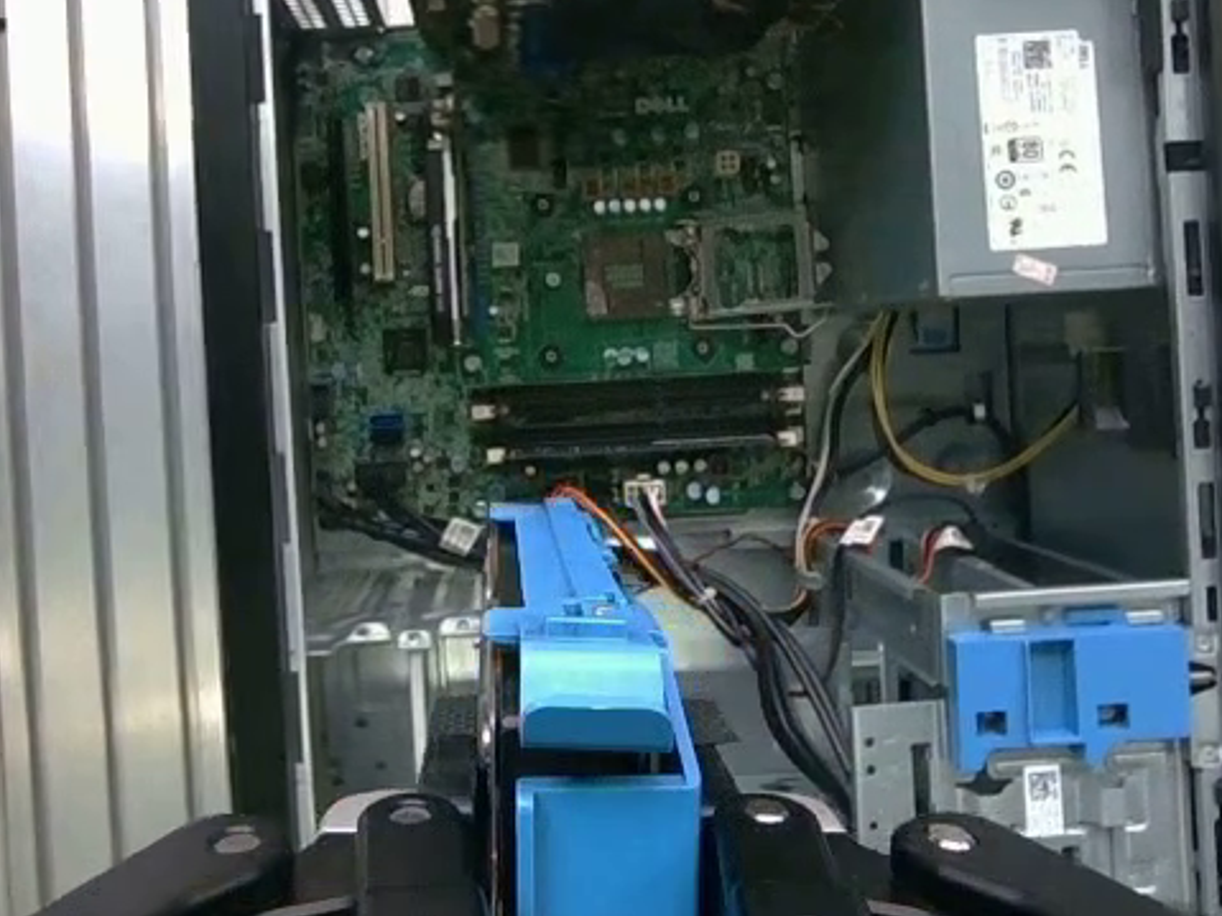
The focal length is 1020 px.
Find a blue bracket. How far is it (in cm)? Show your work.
Position in the image: (1098, 682)
Edge pixels: (954, 695), (1188, 681)
Span in pixels = sqrt((1188 - 954)^2 + (695 - 681)^2) = 234 px
Real span: about 8.2 cm
Depth = focal length * real span / span in pixels = 1020 * 8.2 / 234 = 35.7 cm
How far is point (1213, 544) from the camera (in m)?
0.351
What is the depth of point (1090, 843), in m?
0.356
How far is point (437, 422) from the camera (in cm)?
49.9
